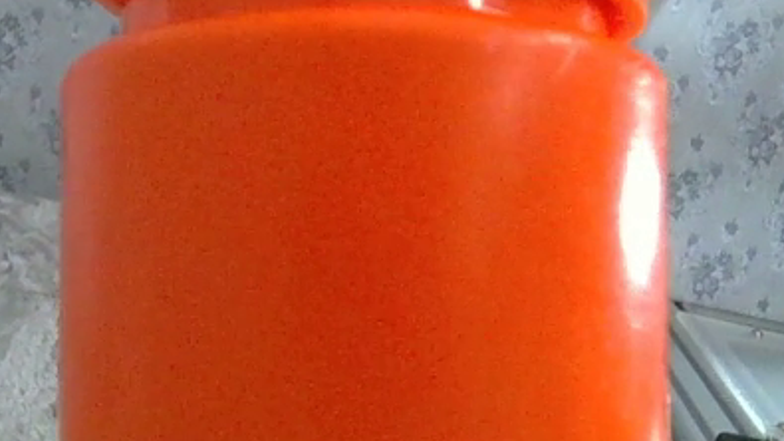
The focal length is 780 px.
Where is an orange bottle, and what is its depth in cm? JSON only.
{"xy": [366, 402], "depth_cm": 4.9}
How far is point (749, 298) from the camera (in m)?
0.705
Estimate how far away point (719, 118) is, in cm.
64.8
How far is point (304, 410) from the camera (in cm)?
4.9
